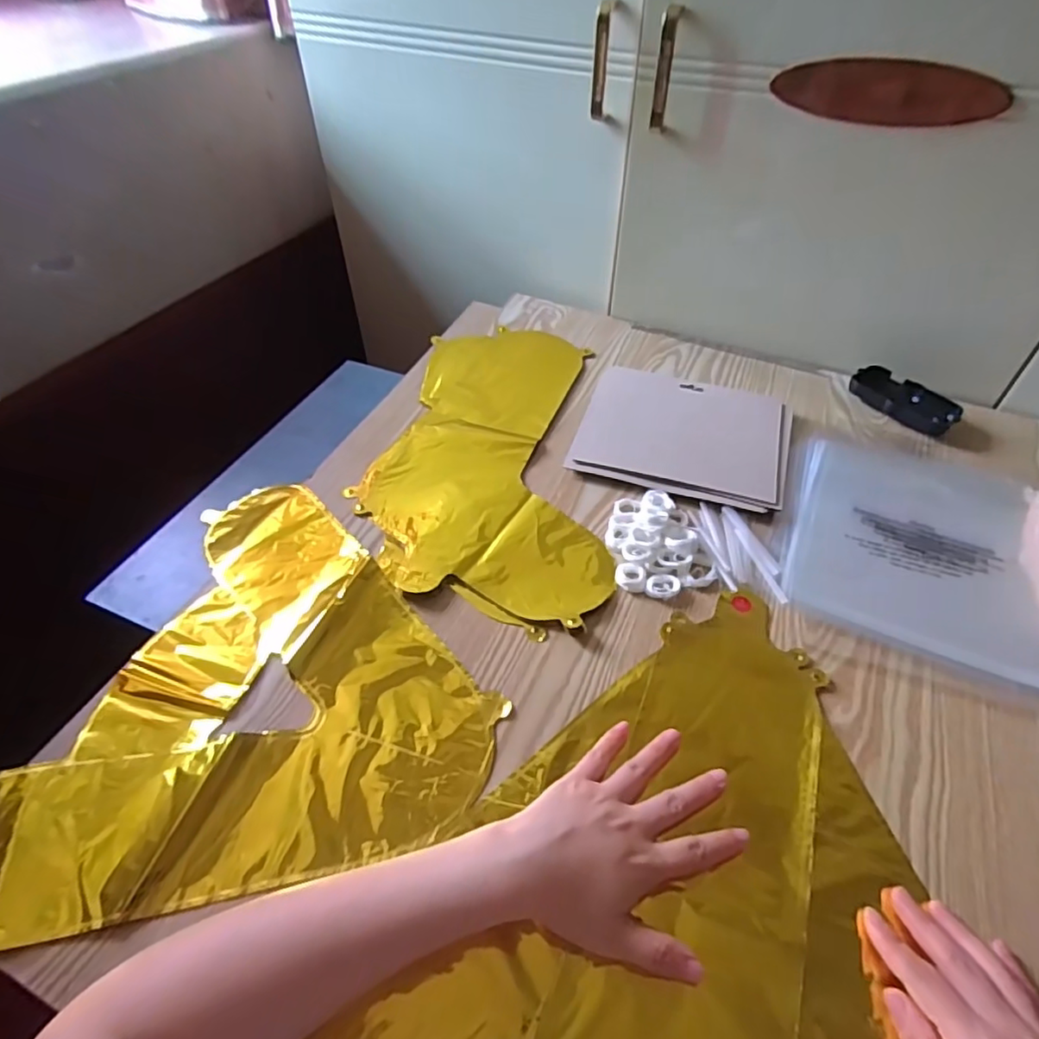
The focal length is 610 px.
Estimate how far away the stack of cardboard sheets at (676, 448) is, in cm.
63.4
